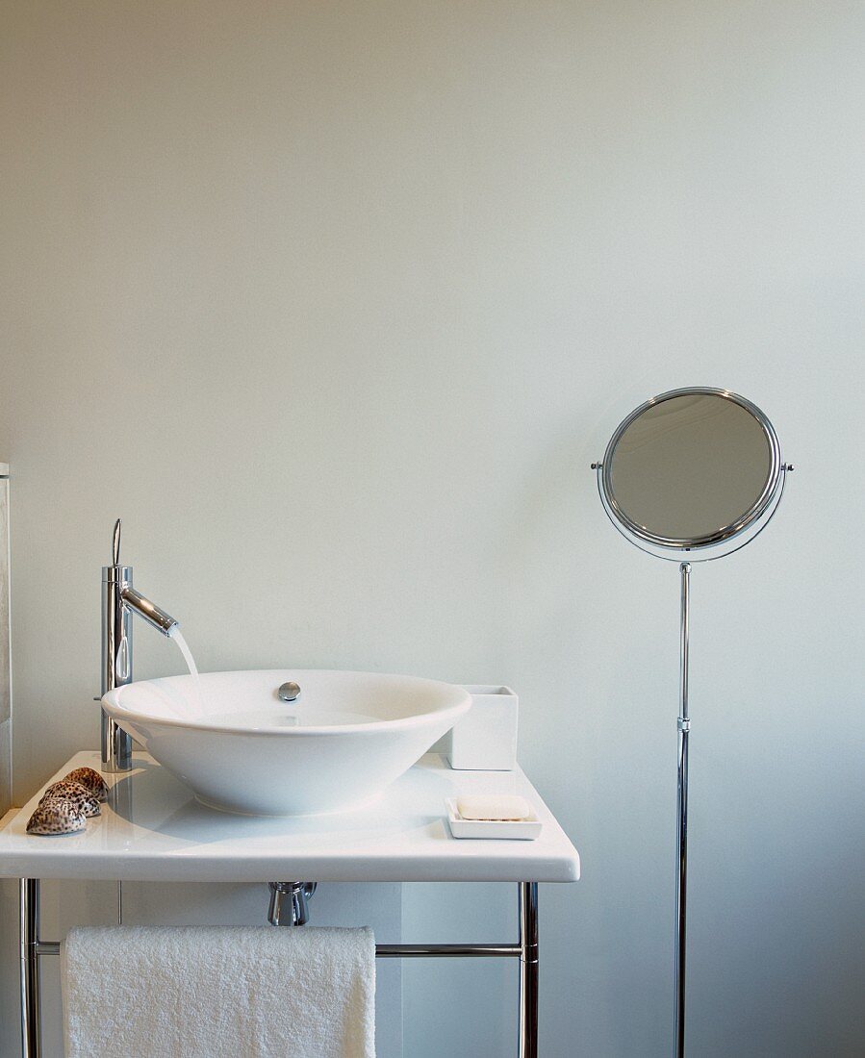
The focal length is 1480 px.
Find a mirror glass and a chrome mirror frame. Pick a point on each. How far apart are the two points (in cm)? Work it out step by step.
Mirror glass: at (690, 467), depth: about 187.9 cm
Chrome mirror frame: at (717, 537), depth: about 186.9 cm
Gap in the image plane: about 9.3 cm
Depth gap = 187.9 - 186.9 = 1.0 cm
Total distance = sqrt(gap in the image plane^2 + depth gap^2) = sqrt(9.3^2 + 1.0^2) = 9.4 cm
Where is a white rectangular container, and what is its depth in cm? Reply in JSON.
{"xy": [486, 731], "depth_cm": 182.7}
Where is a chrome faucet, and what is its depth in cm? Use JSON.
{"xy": [120, 647], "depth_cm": 180.9}
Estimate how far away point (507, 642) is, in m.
1.970
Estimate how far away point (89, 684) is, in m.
1.942
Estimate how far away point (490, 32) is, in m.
1.960
